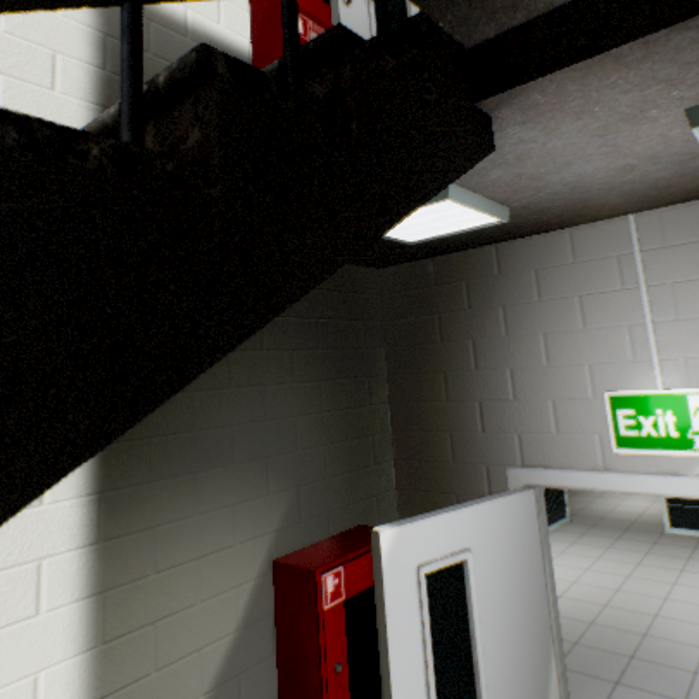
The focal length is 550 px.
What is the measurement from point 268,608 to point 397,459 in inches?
44.9

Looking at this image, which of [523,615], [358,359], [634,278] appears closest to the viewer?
[634,278]

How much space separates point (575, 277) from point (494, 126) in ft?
4.85

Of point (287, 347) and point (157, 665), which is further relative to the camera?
point (287, 347)

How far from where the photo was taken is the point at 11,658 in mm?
1858

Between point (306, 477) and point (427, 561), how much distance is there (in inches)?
29.2

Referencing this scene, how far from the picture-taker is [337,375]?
3132 millimetres

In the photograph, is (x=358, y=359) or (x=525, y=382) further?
(x=358, y=359)

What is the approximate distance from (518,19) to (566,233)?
5.56 feet

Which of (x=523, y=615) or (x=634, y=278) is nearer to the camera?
(x=634, y=278)

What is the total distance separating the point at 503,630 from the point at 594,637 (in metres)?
3.97

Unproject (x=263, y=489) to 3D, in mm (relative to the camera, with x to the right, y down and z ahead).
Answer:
(-399, 624, 2672)

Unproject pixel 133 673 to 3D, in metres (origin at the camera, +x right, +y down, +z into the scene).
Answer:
(-0.77, 1.14, 2.16)

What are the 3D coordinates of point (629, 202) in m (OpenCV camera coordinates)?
(1.22, -0.65, 2.35)

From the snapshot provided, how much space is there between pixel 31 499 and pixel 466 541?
2.32 m

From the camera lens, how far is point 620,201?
2316mm

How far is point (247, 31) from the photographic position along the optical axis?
2769 mm

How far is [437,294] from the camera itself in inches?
128

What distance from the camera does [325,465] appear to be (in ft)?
9.86

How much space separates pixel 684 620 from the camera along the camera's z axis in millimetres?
6116

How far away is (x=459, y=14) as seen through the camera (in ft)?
3.89

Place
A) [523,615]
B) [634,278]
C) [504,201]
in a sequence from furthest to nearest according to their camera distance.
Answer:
1. [523,615]
2. [634,278]
3. [504,201]

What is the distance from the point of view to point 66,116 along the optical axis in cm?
202
